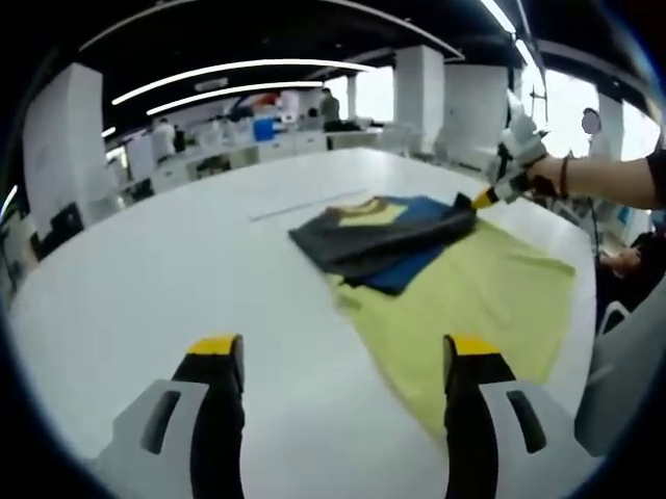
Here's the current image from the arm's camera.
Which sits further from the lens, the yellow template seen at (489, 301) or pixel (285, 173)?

pixel (285, 173)

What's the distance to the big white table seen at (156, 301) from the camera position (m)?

0.220 metres

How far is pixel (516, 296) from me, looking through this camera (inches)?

8.4 inches

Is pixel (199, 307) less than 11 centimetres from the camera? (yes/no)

no

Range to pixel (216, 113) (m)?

4.807 metres

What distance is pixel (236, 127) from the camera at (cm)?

191.2 centimetres

